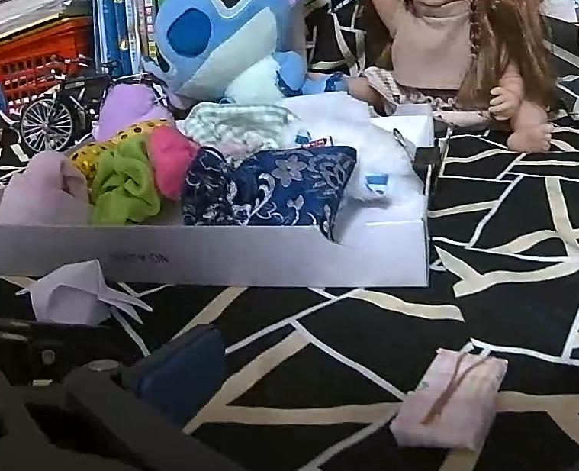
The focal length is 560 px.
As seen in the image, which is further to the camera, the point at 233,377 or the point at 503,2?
the point at 503,2

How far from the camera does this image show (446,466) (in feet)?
0.538

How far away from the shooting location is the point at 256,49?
0.493 meters

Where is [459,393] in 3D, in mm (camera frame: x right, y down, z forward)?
(55, 54, 180)

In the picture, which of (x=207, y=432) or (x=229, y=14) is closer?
(x=207, y=432)

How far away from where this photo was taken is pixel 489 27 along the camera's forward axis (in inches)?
16.98

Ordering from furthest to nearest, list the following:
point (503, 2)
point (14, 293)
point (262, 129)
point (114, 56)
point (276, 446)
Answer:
point (114, 56)
point (503, 2)
point (262, 129)
point (14, 293)
point (276, 446)

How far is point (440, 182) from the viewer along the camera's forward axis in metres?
0.374

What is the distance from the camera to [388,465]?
170 millimetres

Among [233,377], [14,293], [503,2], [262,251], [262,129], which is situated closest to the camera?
[233,377]

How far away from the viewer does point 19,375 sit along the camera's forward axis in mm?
163

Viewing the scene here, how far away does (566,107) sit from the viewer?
0.467 meters

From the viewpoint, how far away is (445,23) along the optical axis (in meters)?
0.450

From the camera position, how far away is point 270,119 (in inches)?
14.10

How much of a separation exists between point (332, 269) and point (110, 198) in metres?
0.156

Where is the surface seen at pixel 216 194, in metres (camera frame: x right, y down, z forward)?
(-0.039, -0.021, 0.300)

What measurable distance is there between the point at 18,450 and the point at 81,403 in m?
0.016

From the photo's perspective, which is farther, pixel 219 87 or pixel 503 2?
pixel 219 87

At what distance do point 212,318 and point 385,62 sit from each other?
1.185 ft

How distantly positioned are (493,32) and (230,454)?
1.297ft

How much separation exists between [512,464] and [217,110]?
290mm

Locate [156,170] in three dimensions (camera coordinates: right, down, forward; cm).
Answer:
(-8.3, -3.8, 34.3)

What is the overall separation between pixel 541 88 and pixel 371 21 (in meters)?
0.197
